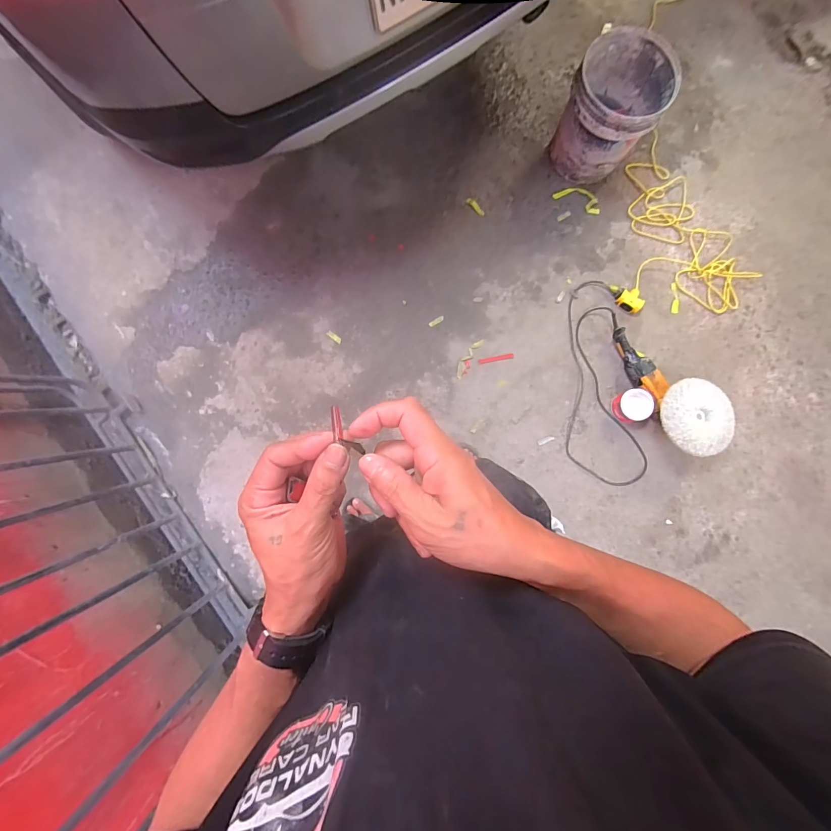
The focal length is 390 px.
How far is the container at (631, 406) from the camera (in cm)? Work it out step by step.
Endpoints: (611, 405), (656, 405)
True span: about 15.1 cm
Apparent span = 656 - 611 = 45 px
Distance from the camera = focal length * true span / apparent span = 390 * 15.1 / 45 = 130.9 cm
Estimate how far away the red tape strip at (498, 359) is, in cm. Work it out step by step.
Endpoints: (477, 362), (514, 355)
True span: about 13.2 cm
Apparent span = sqrt((514 - 477)^2 + (362 - 355)^2) = 38 px
Distance from the camera = focal length * true span / apparent span = 390 * 13.2 / 38 = 135.5 cm
